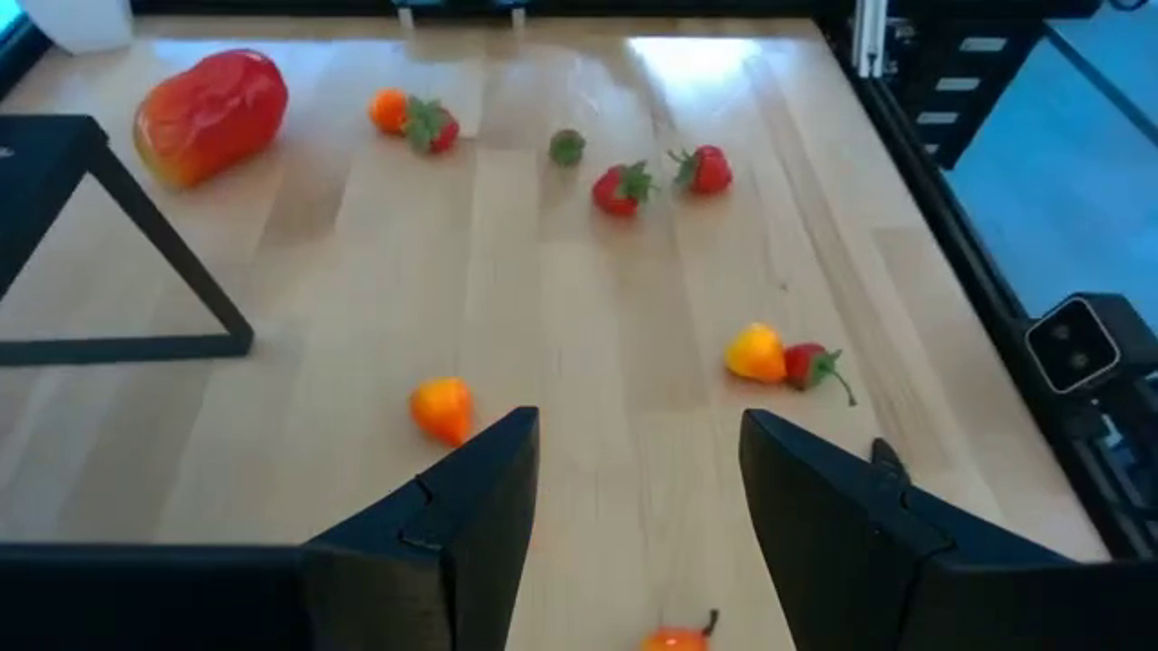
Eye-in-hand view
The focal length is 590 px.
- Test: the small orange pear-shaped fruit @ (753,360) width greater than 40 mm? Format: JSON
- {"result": false}
